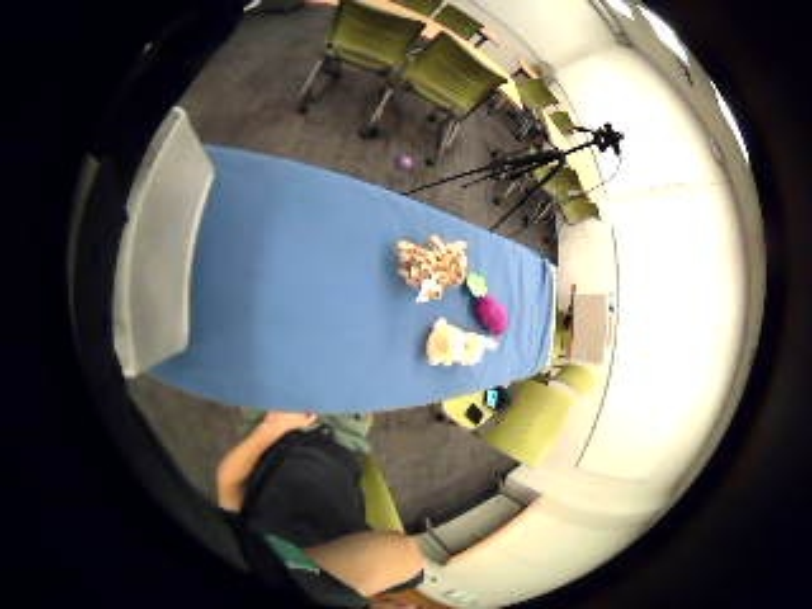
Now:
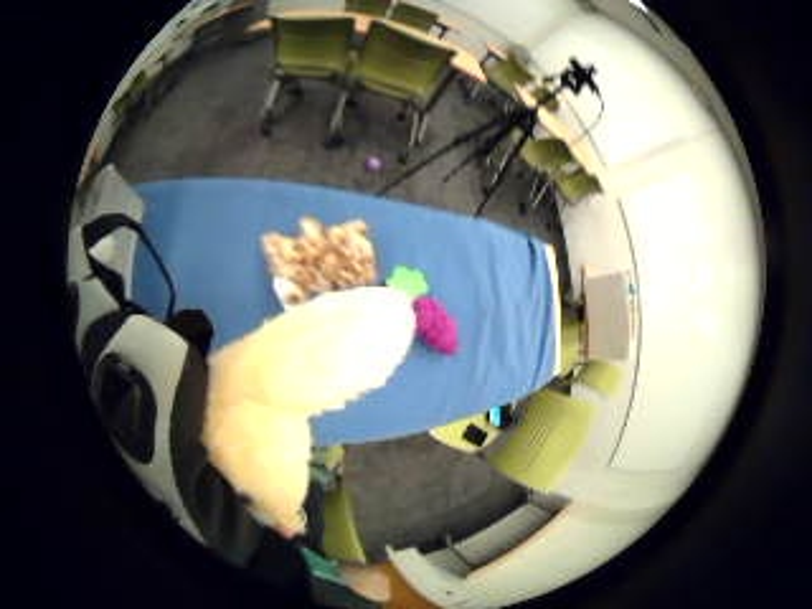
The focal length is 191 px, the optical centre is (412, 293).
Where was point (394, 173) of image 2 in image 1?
[423, 175]
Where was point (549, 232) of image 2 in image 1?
[546, 245]
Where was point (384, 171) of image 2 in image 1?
[414, 171]
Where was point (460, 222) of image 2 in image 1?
[504, 244]
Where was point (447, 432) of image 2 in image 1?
[455, 408]
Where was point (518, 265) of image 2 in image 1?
[535, 279]
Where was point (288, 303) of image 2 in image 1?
[431, 296]
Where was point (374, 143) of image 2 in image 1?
[406, 141]
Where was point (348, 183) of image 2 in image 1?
[380, 178]
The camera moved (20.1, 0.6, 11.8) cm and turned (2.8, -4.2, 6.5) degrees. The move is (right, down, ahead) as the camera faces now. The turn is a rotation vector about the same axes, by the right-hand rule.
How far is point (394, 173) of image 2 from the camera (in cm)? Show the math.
Match in image 1: (423, 175)
Lens distortion: too large to triangulate
Estimated depth ≈ 121.9 cm
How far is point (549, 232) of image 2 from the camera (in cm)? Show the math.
Match in image 1: (546, 245)
Lens distortion: too large to triangulate
Estimated depth ≈ 202.0 cm
